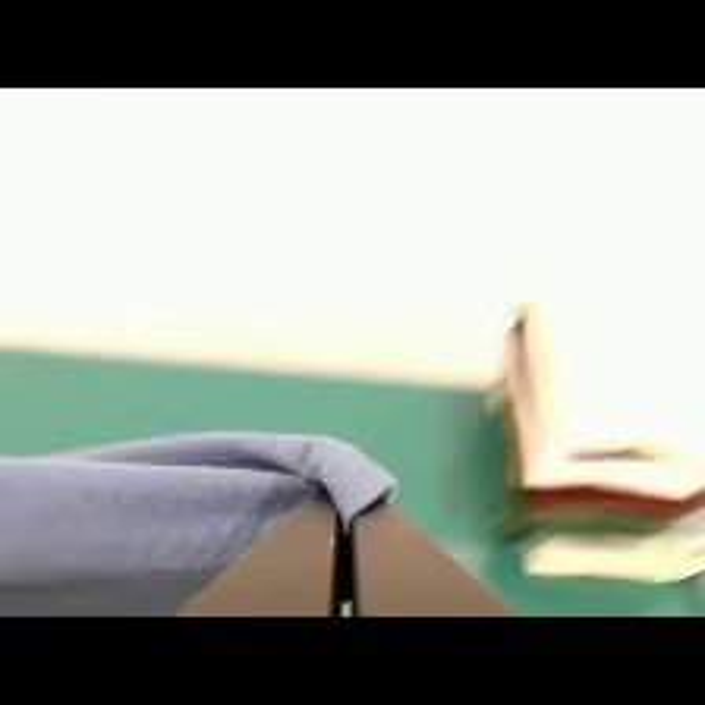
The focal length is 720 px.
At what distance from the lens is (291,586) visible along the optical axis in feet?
0.366

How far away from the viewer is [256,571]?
0.384 feet

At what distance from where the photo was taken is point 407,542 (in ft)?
0.426

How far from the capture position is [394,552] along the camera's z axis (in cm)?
12.6

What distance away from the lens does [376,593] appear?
0.114 metres

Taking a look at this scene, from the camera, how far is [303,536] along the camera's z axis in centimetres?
13.3

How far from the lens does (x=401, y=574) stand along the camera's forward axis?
0.383ft

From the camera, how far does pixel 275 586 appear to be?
11.1 centimetres
